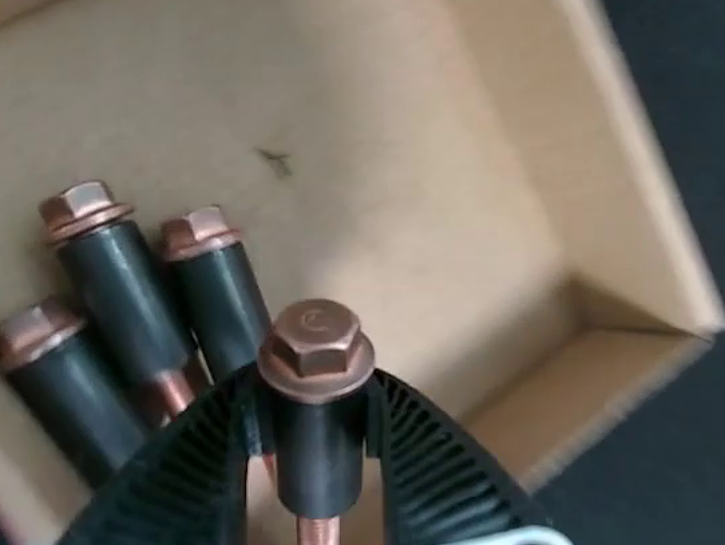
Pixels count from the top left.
> Report the depth value at the black sleeve @ [317, 449]. Use meters. No need to be exact.
0.12
> quick check: the copper bolt @ [312, 347] or the spot at pixel [590, 375] closer to cam?
copper bolt @ [312, 347]
> Work out how far the spot at pixel [129, 52] is from the black counter @ [722, 122]. Use meters. No need to be exact.
0.19
> Less than 0.089m between the lens and the spot at pixel [54, 305]? (yes/no)
no
